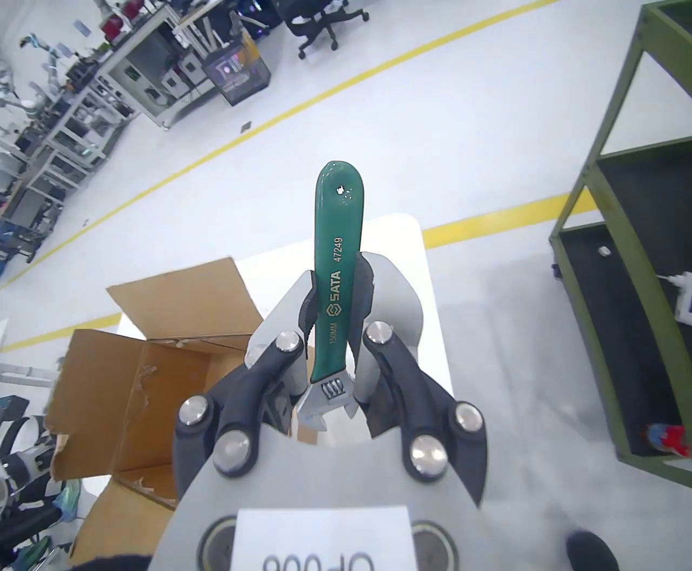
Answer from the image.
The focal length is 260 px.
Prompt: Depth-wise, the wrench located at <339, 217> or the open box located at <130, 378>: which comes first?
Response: the wrench

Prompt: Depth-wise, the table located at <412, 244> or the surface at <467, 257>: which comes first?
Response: the table located at <412, 244>

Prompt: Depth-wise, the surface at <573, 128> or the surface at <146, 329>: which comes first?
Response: the surface at <146, 329>

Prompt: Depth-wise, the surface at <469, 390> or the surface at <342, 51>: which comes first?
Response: the surface at <469, 390>

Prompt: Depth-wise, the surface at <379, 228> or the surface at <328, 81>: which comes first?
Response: the surface at <379, 228>

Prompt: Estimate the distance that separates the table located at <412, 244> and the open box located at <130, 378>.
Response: ~56.8 cm

